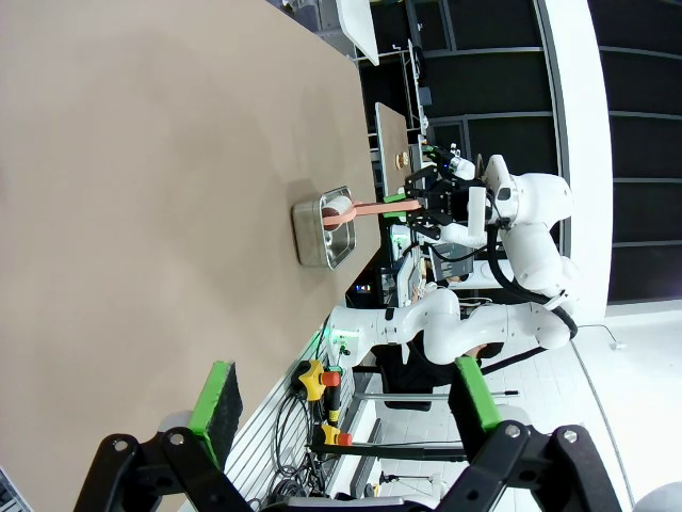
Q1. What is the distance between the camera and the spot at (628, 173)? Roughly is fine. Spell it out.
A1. Twelve feet

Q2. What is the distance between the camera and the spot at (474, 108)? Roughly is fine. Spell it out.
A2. Fourteen feet

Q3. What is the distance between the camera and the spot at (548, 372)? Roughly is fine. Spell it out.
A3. Eleven feet

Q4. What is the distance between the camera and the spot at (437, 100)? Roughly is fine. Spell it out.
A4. Fourteen feet

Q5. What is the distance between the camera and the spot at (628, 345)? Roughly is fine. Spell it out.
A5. Eleven feet

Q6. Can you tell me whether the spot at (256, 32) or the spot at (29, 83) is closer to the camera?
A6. The spot at (29, 83)

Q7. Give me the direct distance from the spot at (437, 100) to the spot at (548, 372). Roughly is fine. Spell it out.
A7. Eleven feet

